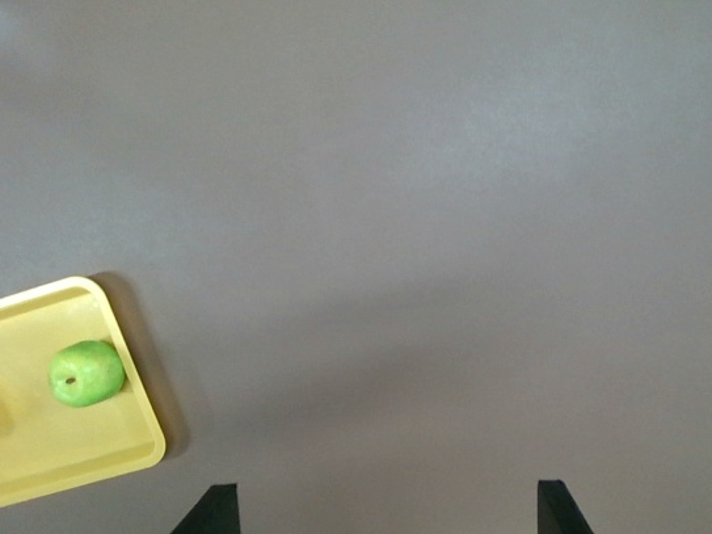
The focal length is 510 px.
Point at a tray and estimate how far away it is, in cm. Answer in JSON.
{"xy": [57, 448], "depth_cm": 69.3}
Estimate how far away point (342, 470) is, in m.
0.688
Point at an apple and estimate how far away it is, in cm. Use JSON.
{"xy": [85, 370], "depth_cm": 60.1}
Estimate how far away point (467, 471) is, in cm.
67.8
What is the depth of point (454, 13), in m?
0.559
